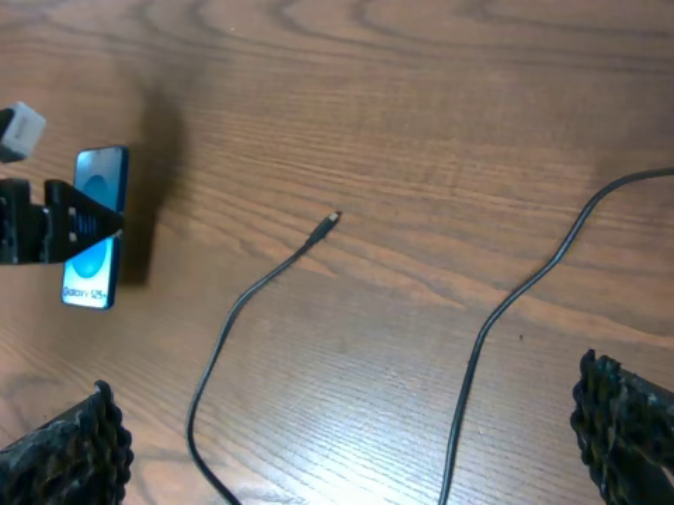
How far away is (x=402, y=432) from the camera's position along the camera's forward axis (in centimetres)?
33.8

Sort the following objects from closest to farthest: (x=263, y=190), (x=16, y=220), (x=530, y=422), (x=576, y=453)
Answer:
1. (x=576, y=453)
2. (x=530, y=422)
3. (x=16, y=220)
4. (x=263, y=190)

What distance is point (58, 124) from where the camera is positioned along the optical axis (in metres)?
0.555

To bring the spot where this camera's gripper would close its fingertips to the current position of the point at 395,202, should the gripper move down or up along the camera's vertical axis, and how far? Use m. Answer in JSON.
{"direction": "up", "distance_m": 0.075}

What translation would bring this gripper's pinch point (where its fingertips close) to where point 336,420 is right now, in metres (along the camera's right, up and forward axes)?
(0.000, -0.097, 0.263)

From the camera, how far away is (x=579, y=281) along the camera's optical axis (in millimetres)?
310

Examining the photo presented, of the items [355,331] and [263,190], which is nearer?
[355,331]

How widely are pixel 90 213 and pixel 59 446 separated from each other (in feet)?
1.161

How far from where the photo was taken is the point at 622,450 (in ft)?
0.235

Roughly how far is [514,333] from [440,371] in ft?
0.195

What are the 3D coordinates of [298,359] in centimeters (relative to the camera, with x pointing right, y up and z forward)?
(-3.2, -8.9, 37.9)

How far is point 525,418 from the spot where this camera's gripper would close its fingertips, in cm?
26.1

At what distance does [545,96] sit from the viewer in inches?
13.36

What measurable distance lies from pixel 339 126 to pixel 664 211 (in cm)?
25.2

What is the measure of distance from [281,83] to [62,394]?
1.294 ft

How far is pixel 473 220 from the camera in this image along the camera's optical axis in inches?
13.54

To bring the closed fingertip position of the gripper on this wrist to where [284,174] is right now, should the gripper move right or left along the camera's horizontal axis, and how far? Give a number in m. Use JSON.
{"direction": "left", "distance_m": 0.047}

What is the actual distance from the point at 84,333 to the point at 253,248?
0.720 ft

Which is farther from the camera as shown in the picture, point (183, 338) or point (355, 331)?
point (183, 338)

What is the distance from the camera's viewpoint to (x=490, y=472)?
0.310m

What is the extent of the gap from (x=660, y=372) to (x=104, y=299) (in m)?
0.437

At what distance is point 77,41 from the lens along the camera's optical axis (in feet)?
1.861

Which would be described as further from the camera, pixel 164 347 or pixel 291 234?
pixel 164 347

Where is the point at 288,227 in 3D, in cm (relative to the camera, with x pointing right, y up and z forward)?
(-4.3, 2.2, 40.4)

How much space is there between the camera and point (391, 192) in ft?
1.225

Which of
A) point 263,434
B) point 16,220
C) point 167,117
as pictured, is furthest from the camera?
point 167,117

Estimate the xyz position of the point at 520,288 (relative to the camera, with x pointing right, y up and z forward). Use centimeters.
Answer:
(12.9, -2.5, 32.2)
